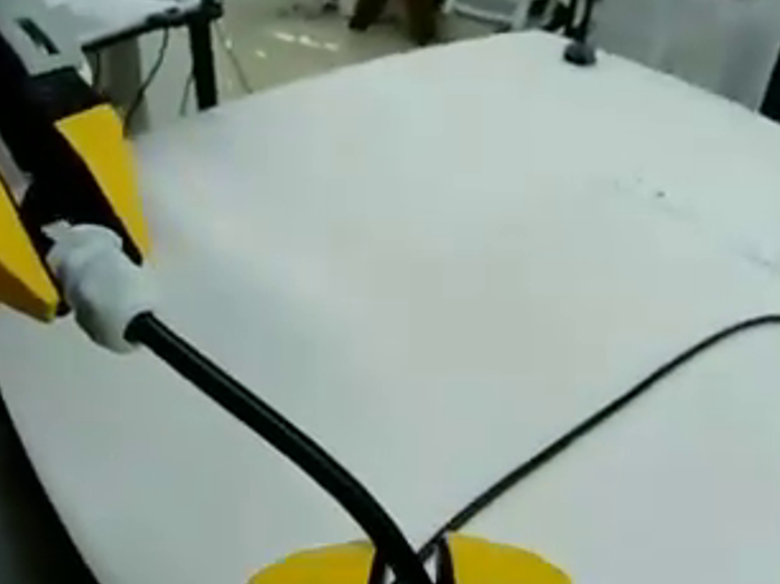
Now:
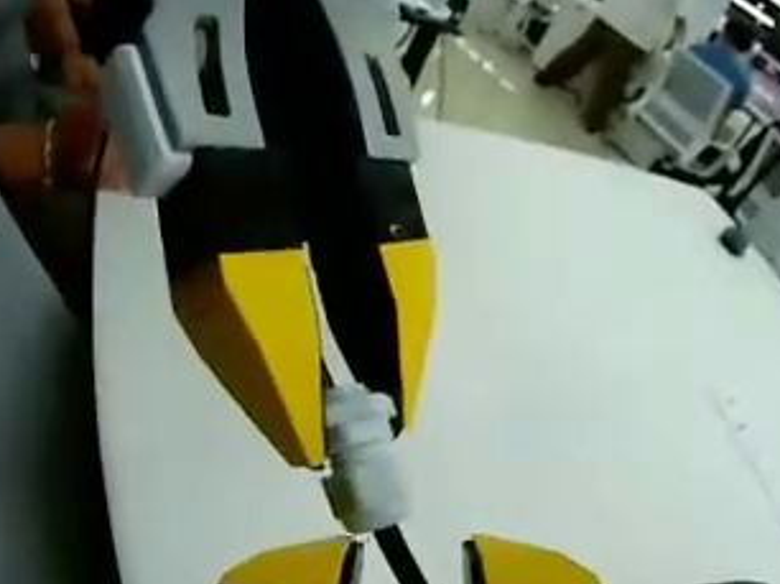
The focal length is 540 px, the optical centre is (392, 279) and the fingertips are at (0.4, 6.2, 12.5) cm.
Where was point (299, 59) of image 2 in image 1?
out of view
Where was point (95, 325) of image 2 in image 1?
[9, 409]
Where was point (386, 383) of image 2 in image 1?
[100, 220]
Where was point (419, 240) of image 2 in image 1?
[91, 109]
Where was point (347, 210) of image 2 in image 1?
[27, 119]
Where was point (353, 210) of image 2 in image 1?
[31, 117]
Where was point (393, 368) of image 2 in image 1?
[106, 209]
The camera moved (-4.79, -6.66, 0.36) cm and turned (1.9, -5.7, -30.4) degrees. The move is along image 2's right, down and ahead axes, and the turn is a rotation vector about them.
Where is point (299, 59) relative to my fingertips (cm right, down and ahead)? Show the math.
Match in image 1: out of view, so can't triangulate
Depth ≈ 14.1 cm
Right of the camera ≈ -2.6 cm
Down from the camera ≈ -6.2 cm
Offset = (right, down, depth) - fingertips = (-2.6, -6.2, 14.1) - (0.4, 6.2, 12.5) = (-3.0, -12.4, 1.6) cm
Between the fingers? no
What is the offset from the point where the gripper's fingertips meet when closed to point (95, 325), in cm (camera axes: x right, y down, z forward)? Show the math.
Match in image 1: (9, 409)
Lens distortion: too large to triangulate
Depth ≈ 30.0 cm
Right of the camera ≈ -18.5 cm
Down from the camera ≈ 2.9 cm
Offset = (right, down, depth) - fingertips = (-18.5, 2.9, 30.0) - (0.4, 6.2, 12.5) = (-18.9, -3.3, 17.5) cm
Between the fingers? no
